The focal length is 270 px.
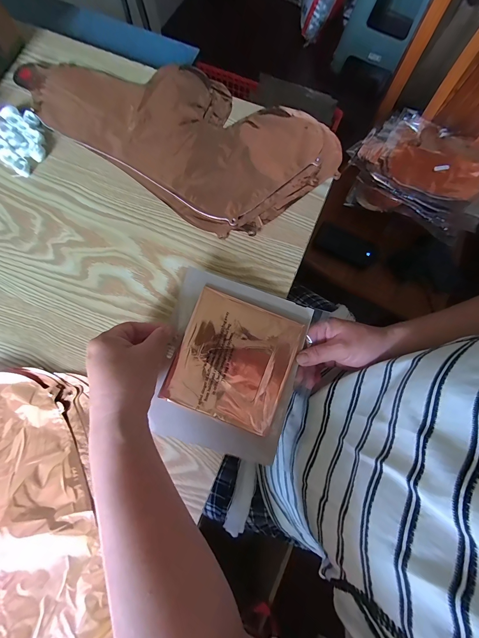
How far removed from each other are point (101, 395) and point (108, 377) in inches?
0.59

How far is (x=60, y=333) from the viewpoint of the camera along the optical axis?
0.337 meters

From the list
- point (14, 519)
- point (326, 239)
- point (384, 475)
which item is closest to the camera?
point (384, 475)

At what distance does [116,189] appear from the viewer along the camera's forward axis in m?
0.380

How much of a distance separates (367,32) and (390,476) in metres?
1.851

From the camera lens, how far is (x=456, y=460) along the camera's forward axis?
0.578 ft

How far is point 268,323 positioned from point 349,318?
0.312 meters

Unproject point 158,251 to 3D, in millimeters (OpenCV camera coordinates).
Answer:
(-108, -90, 359)

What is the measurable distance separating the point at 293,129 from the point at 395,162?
0.417 metres

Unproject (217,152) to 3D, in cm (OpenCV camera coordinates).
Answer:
(-3.1, -24.0, 38.8)

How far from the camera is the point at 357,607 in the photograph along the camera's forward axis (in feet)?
0.630

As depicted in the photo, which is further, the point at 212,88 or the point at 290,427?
the point at 212,88

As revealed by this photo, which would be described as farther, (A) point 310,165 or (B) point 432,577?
(A) point 310,165

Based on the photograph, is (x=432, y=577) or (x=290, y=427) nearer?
(x=432, y=577)

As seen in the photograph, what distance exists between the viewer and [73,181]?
0.381 m

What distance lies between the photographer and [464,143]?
66.2 centimetres

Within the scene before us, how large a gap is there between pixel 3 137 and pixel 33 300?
0.249 meters

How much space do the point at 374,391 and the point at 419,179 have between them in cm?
64.0

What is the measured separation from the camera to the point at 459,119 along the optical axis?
694 millimetres

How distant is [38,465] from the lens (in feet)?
0.991

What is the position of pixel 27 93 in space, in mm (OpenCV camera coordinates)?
(-316, -335, 402)

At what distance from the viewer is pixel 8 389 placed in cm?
30.9

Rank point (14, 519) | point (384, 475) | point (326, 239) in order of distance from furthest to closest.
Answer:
1. point (326, 239)
2. point (14, 519)
3. point (384, 475)
